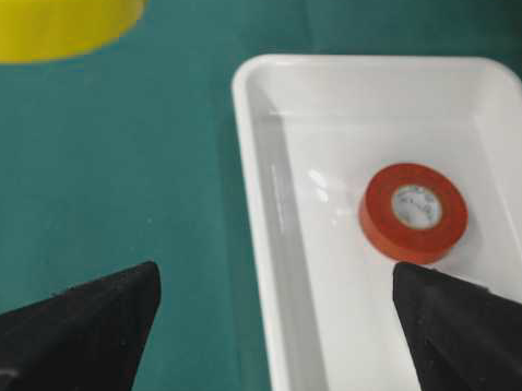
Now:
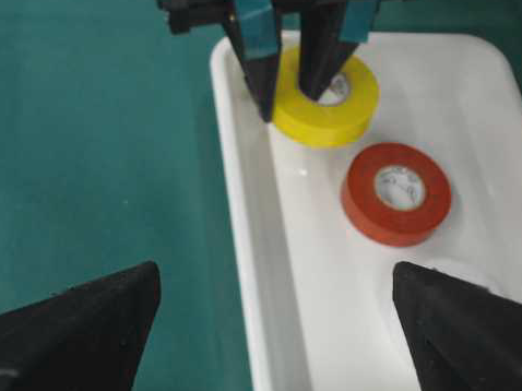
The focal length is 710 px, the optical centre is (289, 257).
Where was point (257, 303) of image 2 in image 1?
[277, 318]
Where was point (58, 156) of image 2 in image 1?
[85, 176]
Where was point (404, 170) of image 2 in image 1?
[421, 190]
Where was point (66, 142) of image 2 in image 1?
[92, 162]
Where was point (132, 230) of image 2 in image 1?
[156, 248]
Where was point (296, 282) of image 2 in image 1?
[315, 299]
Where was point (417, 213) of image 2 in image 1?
[434, 232]
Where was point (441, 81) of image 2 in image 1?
[458, 103]
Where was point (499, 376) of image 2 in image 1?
on the gripper
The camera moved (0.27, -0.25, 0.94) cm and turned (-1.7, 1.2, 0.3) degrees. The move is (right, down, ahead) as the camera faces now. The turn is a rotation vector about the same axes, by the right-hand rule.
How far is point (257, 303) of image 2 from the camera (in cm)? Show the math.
In image 1: (277, 318)
Lens distortion: small
Without the rotation = (277, 318) rotated by (1.7, -1.2, -0.3) degrees = (262, 297)
Parallax in y = 297 − 303 = -6 px, too small to triangulate
Estimated depth ≈ 39.4 cm
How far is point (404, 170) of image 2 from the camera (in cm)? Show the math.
In image 1: (421, 190)
Lens distortion: small
Without the rotation = (421, 190) rotated by (1.7, -1.2, -0.3) degrees = (406, 168)
Parallax in x = 406 − 404 = 2 px, too small to triangulate
Estimated depth ≈ 48.0 cm
